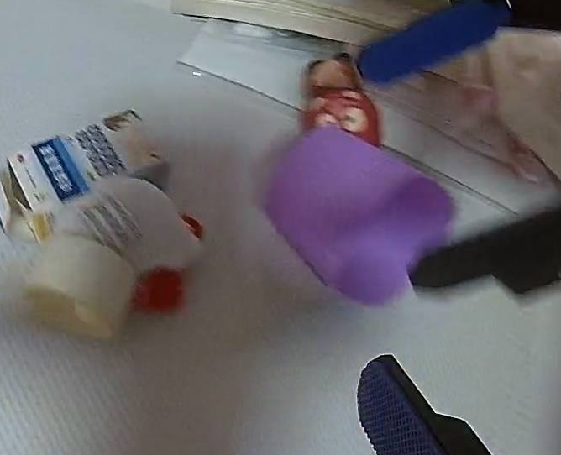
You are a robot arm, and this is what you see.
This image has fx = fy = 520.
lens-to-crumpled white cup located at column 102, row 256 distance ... 184 millimetres
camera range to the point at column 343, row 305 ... 251 millimetres
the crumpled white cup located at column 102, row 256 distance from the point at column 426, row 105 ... 248 millimetres
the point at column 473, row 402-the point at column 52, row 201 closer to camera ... the point at column 52, row 201
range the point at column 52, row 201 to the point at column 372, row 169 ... 135 millimetres
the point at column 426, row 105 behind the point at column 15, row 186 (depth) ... 139 millimetres
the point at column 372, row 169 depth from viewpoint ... 215 millimetres
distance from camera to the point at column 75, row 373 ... 194 millimetres
